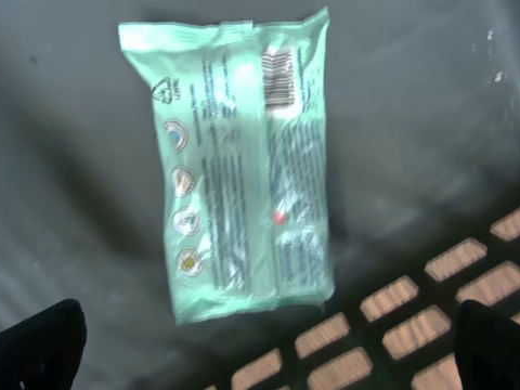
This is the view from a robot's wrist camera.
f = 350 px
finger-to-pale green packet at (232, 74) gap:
4 inches
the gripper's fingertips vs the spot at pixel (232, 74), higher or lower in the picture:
lower
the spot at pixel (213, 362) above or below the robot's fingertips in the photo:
below
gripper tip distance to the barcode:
4 inches
